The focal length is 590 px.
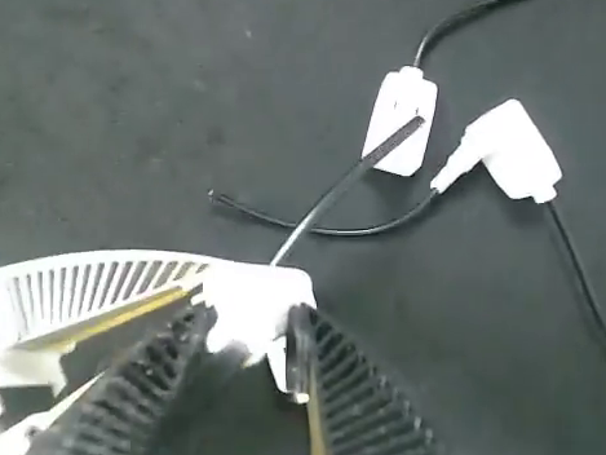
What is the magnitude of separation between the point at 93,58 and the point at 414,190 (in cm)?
18.3

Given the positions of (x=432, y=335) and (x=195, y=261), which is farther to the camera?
(x=432, y=335)

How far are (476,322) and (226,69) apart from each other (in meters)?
0.19

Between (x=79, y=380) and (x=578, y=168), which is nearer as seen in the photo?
(x=79, y=380)

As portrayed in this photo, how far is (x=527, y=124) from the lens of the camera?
0.993 ft

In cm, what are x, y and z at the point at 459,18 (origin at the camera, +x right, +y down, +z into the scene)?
(8.7, -11.6, 33.2)

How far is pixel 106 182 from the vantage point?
30.1 centimetres

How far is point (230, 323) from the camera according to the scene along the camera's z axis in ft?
0.41

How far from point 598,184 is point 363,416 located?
0.28 meters

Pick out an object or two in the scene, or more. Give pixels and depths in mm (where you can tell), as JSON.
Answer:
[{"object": "white block", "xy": [251, 295], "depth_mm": 127}, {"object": "plug", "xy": [401, 123], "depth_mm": 296}, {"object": "thin black cord", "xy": [334, 193]}]

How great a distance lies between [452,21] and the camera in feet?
1.09

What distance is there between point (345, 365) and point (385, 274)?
0.21m

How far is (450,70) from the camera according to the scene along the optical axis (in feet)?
1.07

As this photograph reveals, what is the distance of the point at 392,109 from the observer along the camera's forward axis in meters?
0.30

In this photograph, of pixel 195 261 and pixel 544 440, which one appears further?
pixel 544 440

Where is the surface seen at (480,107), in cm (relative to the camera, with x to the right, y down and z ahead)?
(9.7, -6.5, 32.7)

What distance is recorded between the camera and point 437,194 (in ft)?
1.04

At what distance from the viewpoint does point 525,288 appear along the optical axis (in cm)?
31.8
